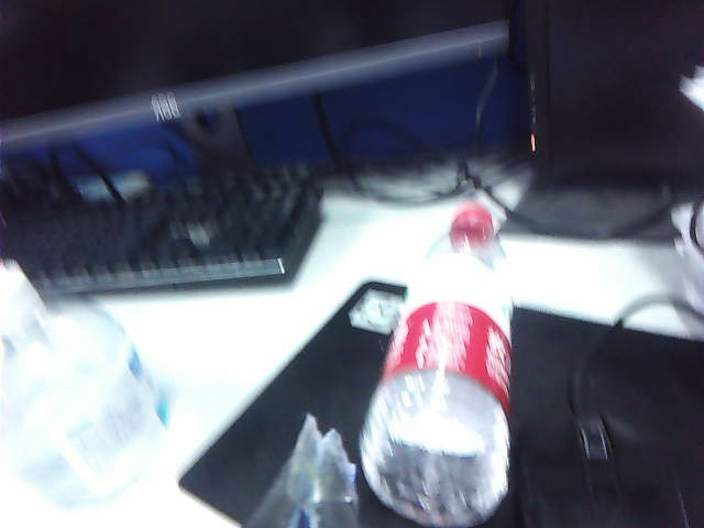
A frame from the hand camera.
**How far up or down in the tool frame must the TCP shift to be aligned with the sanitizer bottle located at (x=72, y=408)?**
It's 115 mm down.

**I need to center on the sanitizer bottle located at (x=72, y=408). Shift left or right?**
My answer: left.

